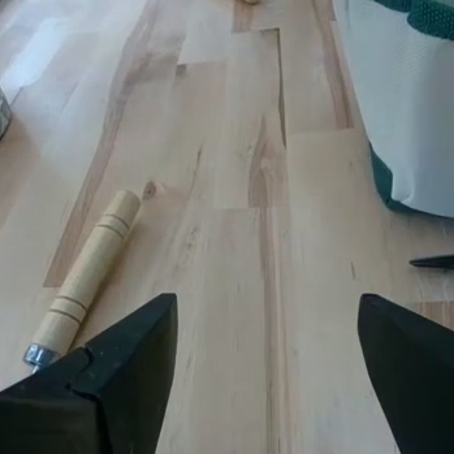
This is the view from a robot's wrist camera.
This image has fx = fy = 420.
Tell me the sideways distance I'd have to cover to line up with the wooden handle @ x=55, y=333. [mm]

89 to the left

How far must I push the gripper forward so the fingertips line up with the wooden handle @ x=55, y=333, in mm?

64

Please tell me how far I should go up or down in the end effector's frame to center on the wooden handle @ x=55, y=333. [mm]

48 down

